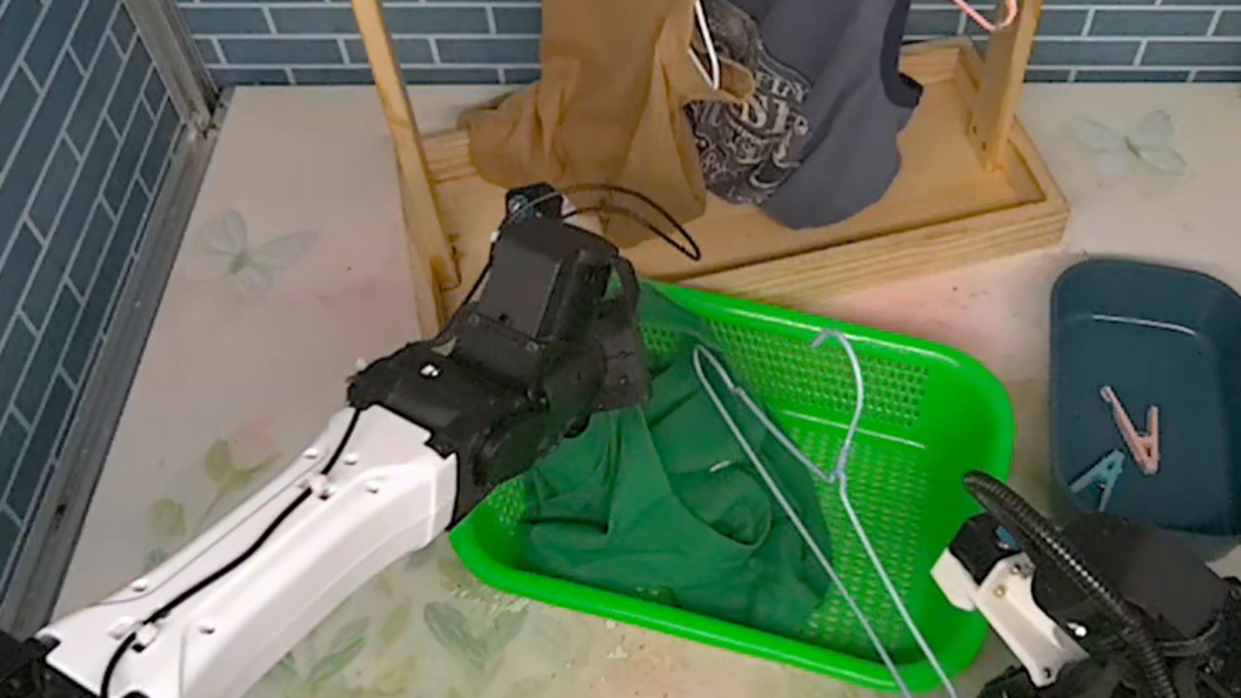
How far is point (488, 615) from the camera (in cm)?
89.6
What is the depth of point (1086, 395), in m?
1.014
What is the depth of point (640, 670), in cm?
87.0
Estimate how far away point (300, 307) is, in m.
1.109
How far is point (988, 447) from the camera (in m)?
0.884
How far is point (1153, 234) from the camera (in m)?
1.136
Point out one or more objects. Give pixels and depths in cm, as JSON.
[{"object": "wooden clothes rack", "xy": [1005, 194], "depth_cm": 115.6}, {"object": "dark grey tank top", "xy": [803, 85], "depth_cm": 100.1}]
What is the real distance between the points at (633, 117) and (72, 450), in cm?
56.5
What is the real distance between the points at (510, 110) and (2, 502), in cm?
51.6
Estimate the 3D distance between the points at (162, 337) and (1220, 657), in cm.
88.4
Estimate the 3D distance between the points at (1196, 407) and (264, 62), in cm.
93.8
